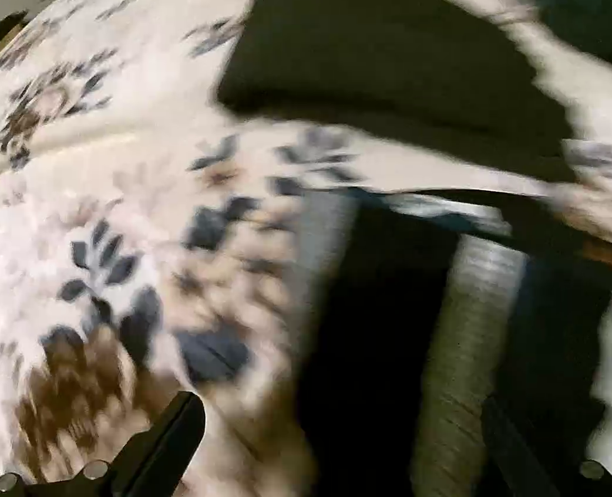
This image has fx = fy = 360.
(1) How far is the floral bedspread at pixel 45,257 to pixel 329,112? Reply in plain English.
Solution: Around 9.9 in.
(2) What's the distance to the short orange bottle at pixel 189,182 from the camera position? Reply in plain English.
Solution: This image doesn't seem to have a short orange bottle in it.
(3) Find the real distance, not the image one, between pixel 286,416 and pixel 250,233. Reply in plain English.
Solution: roughly 4.6 in
